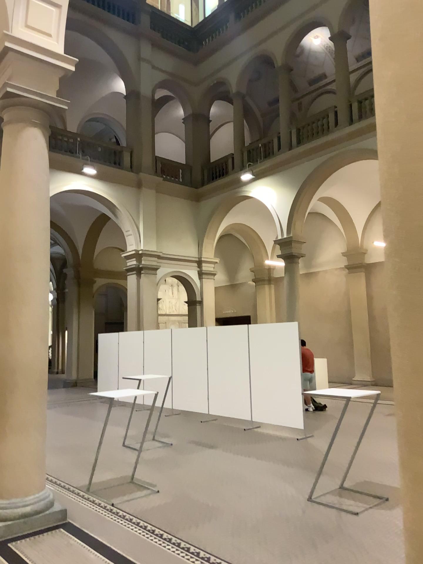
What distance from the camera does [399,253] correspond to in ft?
4.87

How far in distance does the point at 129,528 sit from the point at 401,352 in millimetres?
3543

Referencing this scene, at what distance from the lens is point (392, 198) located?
5.08 ft

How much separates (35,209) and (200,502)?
3.40m

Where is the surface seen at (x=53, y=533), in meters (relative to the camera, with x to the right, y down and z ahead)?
(-1.37, 2.23, 4.07)

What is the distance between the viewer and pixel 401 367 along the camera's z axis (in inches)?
57.4

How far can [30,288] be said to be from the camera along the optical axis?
4621 mm

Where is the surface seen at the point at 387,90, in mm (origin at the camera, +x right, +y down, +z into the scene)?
(600, -629, 1588)

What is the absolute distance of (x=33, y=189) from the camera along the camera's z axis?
481cm

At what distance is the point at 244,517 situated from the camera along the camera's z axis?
14.2 feet

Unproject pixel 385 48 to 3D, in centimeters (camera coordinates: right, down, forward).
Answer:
(60, -77, 160)

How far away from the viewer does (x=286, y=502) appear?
185 inches

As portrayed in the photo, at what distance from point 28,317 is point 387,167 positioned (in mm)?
3885

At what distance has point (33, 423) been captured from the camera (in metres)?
4.50

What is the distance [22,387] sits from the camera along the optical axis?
445 cm
